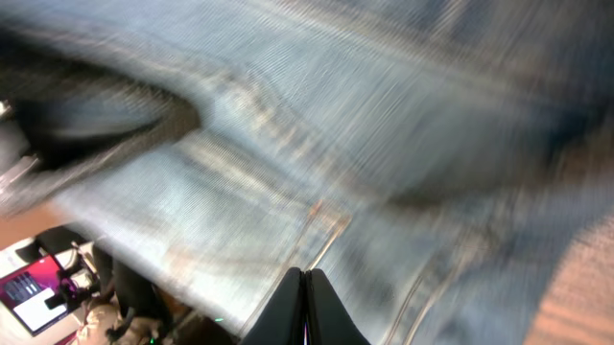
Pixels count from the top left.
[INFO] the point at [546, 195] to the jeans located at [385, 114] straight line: 2.7 inches
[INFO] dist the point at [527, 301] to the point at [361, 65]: 5.0 inches
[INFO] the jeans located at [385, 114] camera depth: 5.5 inches
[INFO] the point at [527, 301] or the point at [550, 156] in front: The point at [550, 156]
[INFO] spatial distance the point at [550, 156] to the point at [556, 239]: 1.3 inches
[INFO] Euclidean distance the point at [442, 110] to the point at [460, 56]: 0.8 inches
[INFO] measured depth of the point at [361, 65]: 5.4 inches
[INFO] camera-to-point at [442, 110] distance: 4.8 inches
